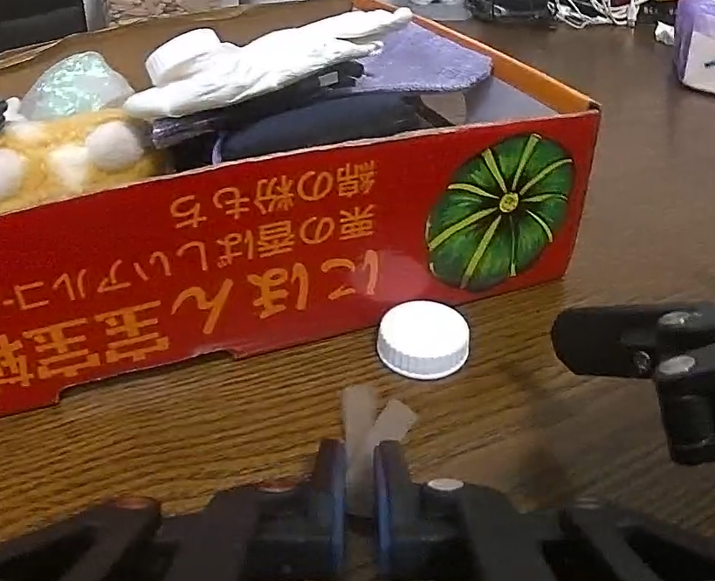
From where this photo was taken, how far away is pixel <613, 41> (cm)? 60.8
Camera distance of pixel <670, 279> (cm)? 25.3
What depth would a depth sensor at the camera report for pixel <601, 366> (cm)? 16.2
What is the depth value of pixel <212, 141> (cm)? 23.8
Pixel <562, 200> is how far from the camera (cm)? 22.4
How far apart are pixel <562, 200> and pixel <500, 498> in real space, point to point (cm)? 15.2
